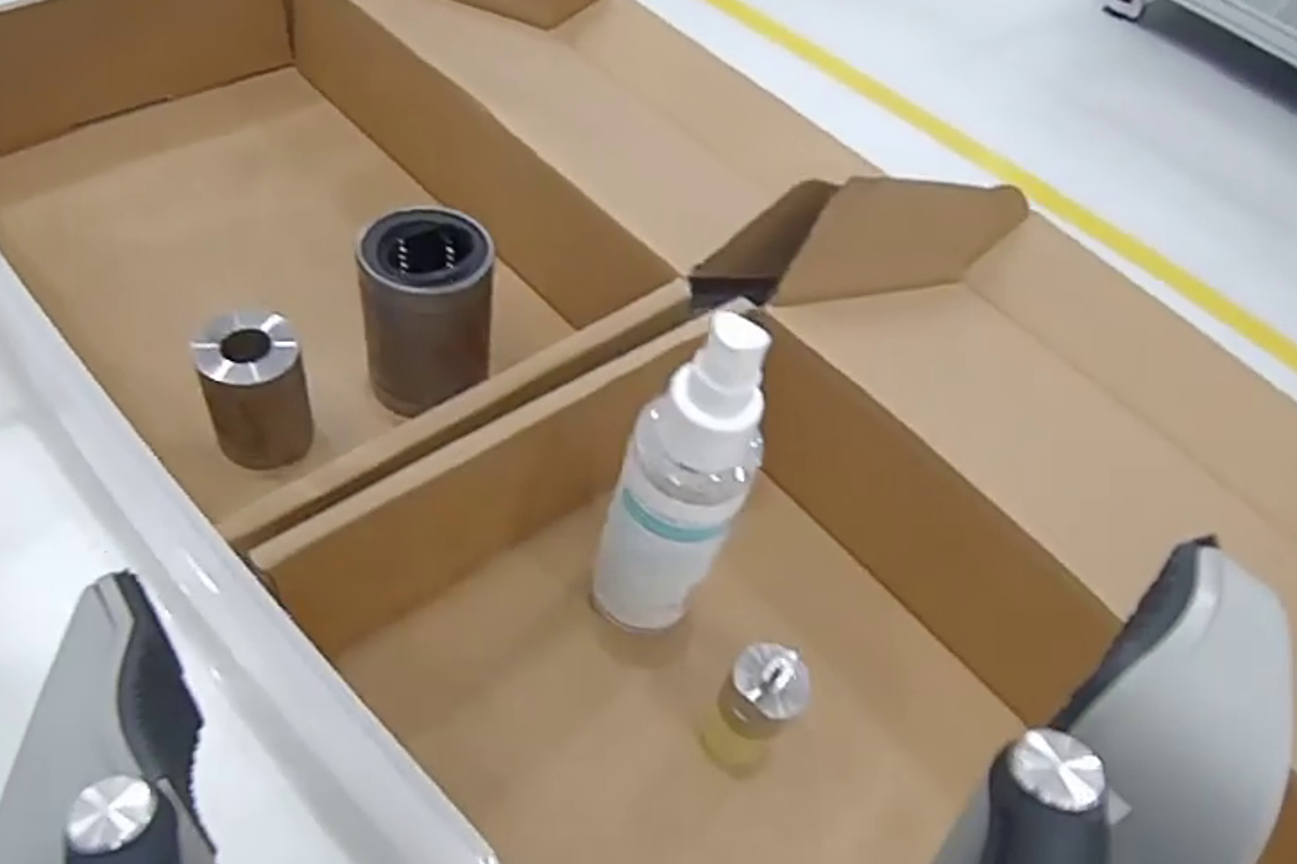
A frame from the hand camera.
### i wonder if the white spray bottle at (x=680, y=487) is wider than 2 cm
Answer in JSON.
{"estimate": true}

### Would you mind estimating how wide the grey steel cylinder at (x=251, y=385) is? Answer in cm. Answer in JSON.
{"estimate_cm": 3.7}

### What is the longest measurement of the grey steel cylinder at (x=251, y=385)? Answer in cm. Answer in JSON.
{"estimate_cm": 6.0}

### Quick one: depth of the small silver-capped fitting at (x=759, y=709)? Answer in cm. Answer in JSON.
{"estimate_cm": 26.9}

### Say the depth of the dark metal sleeve at (x=426, y=306). Answer in cm. Answer in JSON.
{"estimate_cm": 31.6}

